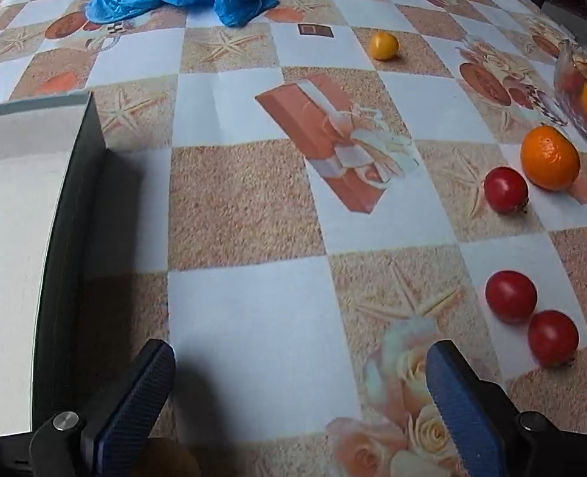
Question: Which is more close to camera, the surface at (25,392) or the surface at (336,115)?
Answer: surface at (25,392)

Question: Looking at this photo, would you say the surface at (181,146) is nearer to the camera than the surface at (240,251)? Write 1 for yes and 0 for no.
Answer: 0

Question: Work out which of the surface at (317,140) and the surface at (321,414) is closer to the camera.
Answer: surface at (321,414)

Question: How far from the camera would you say the surface at (120,118) is? Report lengths in cm. Just the number.
Answer: 18.1

